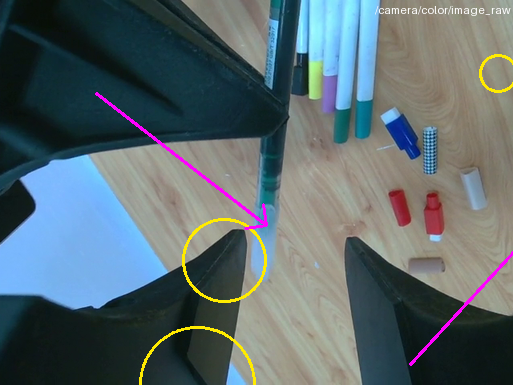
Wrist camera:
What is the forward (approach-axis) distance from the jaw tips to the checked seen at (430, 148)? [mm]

109 millimetres along the approach axis.

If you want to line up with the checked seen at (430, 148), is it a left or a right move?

right

